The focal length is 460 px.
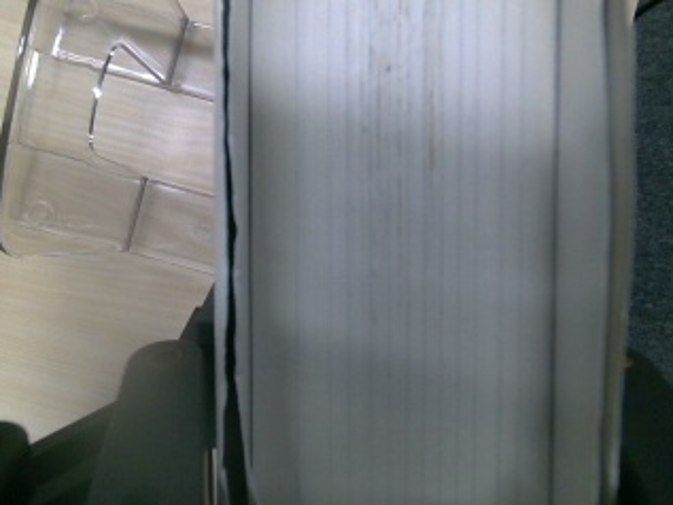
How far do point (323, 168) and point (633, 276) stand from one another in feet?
3.77

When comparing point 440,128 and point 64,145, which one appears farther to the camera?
point 64,145

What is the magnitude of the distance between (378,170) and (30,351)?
0.984 feet

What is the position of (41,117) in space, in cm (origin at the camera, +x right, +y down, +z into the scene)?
(-17.8, -8.2, 26.9)

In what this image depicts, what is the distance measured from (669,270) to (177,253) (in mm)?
1098

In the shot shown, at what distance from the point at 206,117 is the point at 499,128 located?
241mm

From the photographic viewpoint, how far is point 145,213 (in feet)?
0.90

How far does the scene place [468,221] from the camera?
0.06 metres

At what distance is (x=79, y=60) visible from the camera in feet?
0.88

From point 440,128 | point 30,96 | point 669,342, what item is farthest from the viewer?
point 669,342

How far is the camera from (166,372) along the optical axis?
0.07 meters

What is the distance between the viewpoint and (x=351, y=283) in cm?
6.4

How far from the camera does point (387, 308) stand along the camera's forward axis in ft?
0.21

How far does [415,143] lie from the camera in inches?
2.48

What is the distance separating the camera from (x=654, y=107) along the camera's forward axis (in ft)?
3.26

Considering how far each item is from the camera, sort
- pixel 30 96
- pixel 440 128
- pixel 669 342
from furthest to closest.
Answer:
pixel 669 342, pixel 30 96, pixel 440 128

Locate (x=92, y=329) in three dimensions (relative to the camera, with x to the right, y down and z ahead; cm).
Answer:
(-15.1, 4.8, 27.8)

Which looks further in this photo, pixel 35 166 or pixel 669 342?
pixel 669 342

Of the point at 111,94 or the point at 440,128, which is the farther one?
the point at 111,94

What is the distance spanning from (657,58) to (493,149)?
1.20 metres

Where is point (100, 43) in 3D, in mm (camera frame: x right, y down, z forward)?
(-141, -125, 268)

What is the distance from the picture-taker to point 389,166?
63 millimetres
